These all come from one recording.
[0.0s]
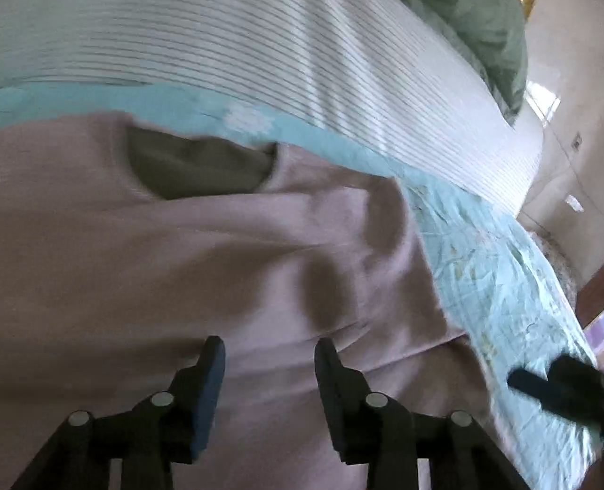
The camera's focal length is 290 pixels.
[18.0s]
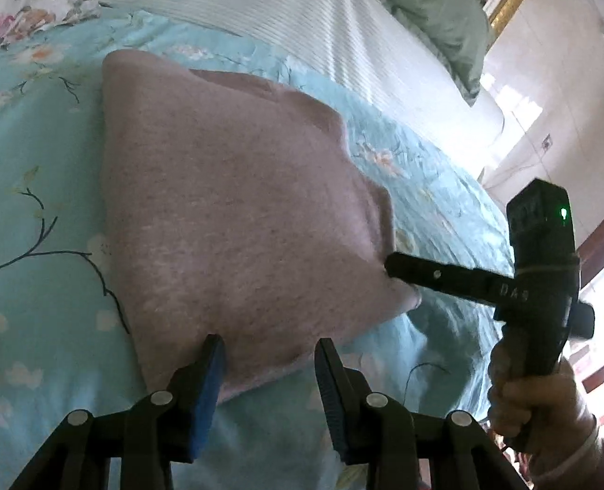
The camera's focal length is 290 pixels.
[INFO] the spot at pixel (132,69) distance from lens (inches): 6.9
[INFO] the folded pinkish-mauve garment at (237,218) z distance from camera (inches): 5.8
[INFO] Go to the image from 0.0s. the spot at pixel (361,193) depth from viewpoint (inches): 11.7
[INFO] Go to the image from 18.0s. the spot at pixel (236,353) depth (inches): 4.5
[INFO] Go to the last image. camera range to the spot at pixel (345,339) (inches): 5.9
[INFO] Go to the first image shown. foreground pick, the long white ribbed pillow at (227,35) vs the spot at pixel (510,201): long white ribbed pillow at (227,35)
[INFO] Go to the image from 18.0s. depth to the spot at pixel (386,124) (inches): 25.1
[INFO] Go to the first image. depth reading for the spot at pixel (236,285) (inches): 6.3
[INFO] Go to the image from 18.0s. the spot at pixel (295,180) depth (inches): 7.5
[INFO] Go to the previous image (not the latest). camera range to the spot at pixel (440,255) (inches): 12.5
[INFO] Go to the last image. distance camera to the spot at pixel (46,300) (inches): 3.6
